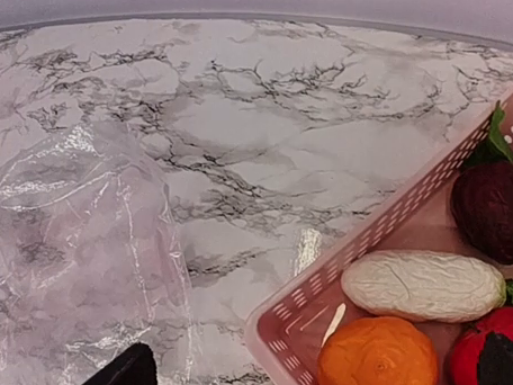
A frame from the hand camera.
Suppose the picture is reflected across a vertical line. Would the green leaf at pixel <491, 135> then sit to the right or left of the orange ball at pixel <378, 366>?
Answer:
left
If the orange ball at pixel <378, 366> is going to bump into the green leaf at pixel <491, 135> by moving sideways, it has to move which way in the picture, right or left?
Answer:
right
